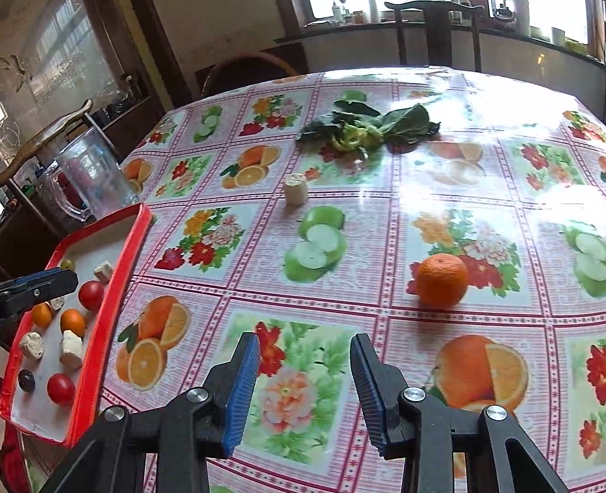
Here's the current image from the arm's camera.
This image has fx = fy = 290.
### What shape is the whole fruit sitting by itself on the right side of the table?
It is round, like a ball.

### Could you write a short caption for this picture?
A robot gripper reaches over a table with a patterned cloth, scattered produce and a tray.

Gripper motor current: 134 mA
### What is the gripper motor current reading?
134 mA

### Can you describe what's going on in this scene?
A black gripper with two blue-edged fingers hovers over a table covered in a fruit-and-flower print cloth. An orange, some leafy greens and a small pale chunk lie on the table, while a red-edged tray of small items and a clear glass mug are on the left. Chairs and bright windows are in the background.

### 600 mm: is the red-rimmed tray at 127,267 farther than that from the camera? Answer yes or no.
No

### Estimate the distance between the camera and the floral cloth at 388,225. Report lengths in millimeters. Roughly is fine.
~236 mm

